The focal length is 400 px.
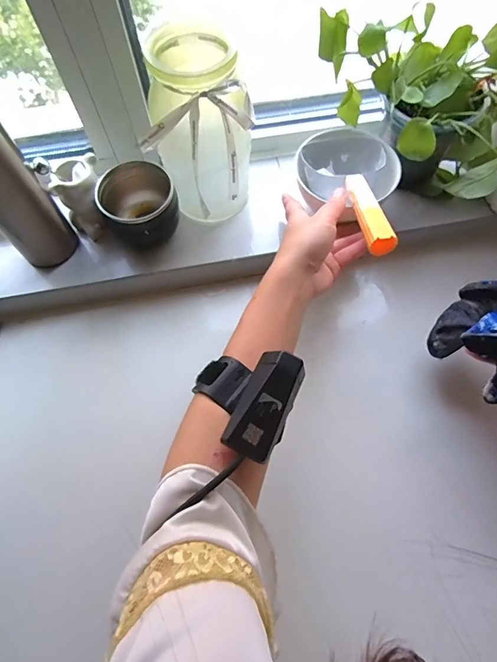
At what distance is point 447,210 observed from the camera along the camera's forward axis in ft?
1.617

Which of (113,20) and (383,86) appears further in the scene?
(383,86)

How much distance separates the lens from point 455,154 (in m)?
0.421

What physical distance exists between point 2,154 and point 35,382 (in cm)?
25.0

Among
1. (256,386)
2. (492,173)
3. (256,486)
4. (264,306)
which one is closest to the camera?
(256,386)

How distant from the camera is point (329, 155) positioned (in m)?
0.463

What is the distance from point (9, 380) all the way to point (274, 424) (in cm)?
35.5

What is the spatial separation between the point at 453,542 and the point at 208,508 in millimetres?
307

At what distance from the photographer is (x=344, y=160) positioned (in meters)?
0.466

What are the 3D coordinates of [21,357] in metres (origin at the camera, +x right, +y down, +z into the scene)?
(-0.265, 0.031, 0.468)

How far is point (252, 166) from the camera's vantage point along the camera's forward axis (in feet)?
1.747

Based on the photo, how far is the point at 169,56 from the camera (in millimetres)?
375

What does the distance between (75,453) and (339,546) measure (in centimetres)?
32.0

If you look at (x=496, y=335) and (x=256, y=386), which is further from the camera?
(x=496, y=335)

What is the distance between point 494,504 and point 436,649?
0.149 meters

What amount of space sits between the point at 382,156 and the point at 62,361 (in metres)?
0.444

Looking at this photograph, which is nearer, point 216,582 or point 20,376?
point 216,582

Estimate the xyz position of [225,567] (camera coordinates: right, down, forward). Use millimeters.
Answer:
(-12, 123, 209)

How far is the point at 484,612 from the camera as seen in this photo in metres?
0.380

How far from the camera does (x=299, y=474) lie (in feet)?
1.428

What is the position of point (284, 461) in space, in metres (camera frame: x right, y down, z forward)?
(0.039, 0.143, 0.437)

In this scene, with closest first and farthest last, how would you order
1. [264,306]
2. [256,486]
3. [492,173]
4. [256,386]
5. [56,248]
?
[256,386] → [256,486] → [264,306] → [492,173] → [56,248]

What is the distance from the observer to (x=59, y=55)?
38.3 cm
